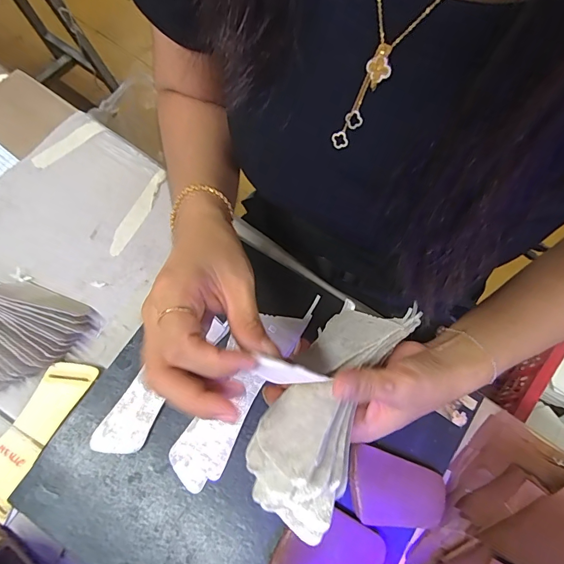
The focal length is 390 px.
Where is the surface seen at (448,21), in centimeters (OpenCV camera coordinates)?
(7.4, -11.4, 17.6)

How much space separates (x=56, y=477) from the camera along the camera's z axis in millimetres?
332

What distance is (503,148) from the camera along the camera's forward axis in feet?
0.592

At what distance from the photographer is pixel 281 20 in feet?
0.681

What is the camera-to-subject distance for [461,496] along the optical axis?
1.092 ft

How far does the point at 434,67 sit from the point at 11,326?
388 millimetres

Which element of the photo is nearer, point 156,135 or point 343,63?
point 343,63

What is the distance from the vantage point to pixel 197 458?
0.332 m

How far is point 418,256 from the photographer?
0.790 ft

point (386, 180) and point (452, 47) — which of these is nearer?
point (452, 47)

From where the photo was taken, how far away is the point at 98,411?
35.1 centimetres

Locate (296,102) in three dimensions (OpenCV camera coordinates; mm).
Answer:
(9, -101, 231)

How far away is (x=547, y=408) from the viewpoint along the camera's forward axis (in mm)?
639

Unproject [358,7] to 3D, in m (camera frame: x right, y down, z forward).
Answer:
(0.037, -0.127, 0.191)

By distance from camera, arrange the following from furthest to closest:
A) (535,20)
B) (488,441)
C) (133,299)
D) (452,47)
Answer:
(133,299), (488,441), (452,47), (535,20)

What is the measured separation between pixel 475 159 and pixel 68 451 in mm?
378

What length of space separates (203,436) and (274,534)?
3.95 inches

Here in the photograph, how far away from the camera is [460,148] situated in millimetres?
198

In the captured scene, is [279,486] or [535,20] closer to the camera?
[535,20]

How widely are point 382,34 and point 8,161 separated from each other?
1.464ft

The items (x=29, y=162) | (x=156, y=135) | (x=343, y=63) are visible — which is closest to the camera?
(x=343, y=63)

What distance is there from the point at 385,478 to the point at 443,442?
64 millimetres

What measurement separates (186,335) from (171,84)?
269mm
